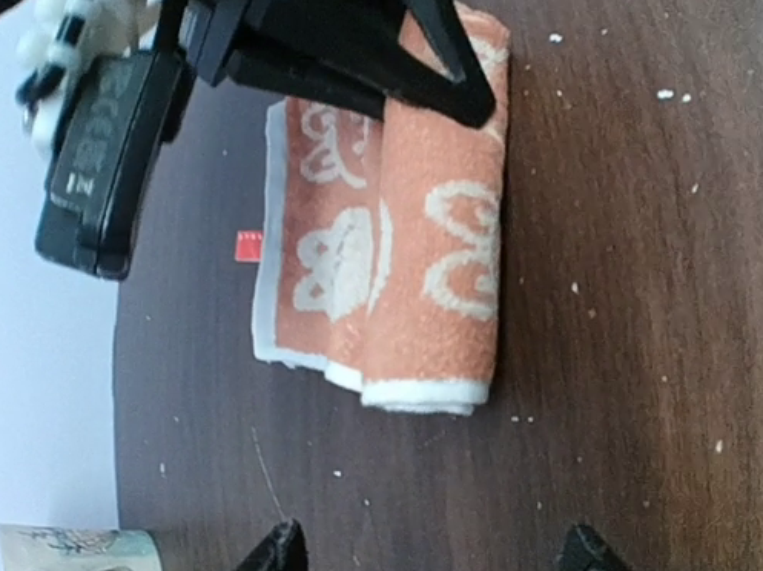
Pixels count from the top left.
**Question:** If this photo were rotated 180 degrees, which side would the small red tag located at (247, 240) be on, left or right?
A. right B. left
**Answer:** A

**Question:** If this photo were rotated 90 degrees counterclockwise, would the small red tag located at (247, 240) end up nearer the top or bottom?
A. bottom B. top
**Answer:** A

